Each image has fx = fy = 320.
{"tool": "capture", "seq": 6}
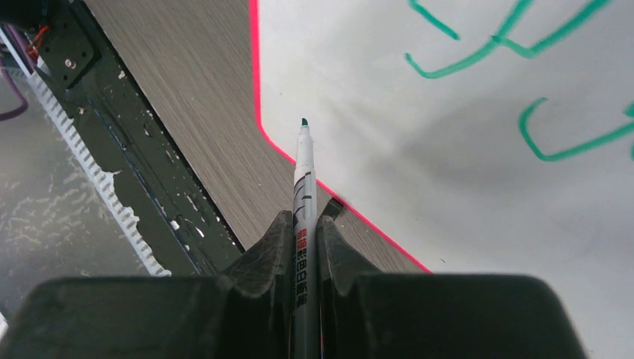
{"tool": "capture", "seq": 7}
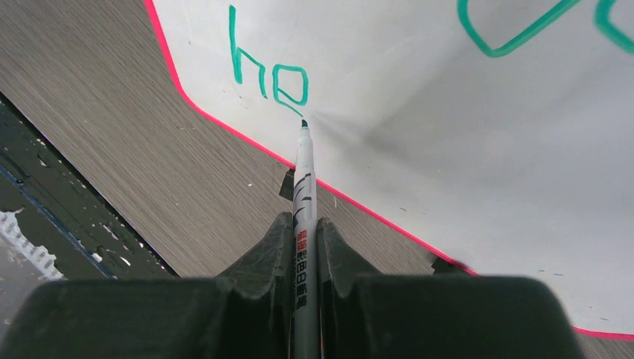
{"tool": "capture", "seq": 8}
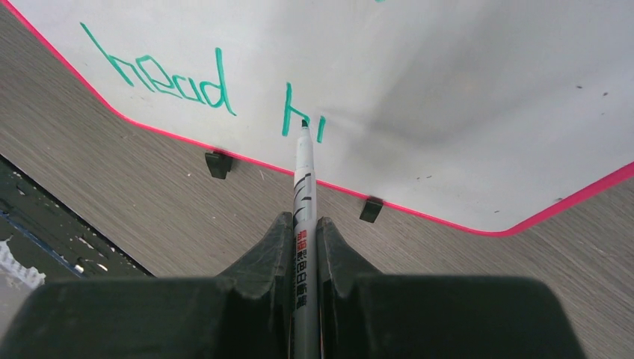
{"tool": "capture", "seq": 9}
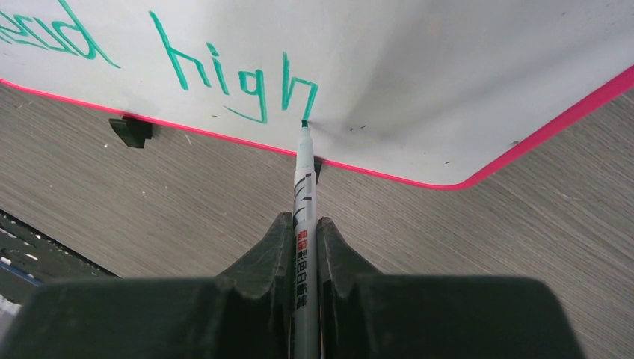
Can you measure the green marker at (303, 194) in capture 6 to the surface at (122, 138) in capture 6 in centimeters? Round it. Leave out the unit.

32

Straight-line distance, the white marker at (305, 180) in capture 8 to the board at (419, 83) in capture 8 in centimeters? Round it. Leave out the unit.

7

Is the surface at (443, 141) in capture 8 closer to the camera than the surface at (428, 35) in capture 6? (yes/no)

No

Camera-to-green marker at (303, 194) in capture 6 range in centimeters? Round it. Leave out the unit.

14

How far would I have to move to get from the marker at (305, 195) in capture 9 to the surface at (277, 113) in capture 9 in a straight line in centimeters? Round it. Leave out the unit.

6

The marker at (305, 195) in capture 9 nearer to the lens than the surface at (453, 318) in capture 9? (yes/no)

No

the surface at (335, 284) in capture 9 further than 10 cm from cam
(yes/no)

No

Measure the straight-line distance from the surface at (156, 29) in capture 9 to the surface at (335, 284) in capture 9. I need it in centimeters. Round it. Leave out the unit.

12

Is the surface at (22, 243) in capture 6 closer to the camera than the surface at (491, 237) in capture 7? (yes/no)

No

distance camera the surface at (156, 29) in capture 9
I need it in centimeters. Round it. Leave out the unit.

13

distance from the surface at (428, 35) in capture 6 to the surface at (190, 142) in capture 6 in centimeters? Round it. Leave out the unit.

29

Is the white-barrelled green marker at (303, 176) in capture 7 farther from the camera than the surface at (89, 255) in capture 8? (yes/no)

No

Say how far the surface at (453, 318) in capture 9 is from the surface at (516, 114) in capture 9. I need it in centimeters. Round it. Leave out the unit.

12

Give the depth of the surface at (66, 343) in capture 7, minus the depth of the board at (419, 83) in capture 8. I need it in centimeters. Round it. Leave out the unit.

-11

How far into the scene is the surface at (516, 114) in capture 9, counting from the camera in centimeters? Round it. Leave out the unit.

12

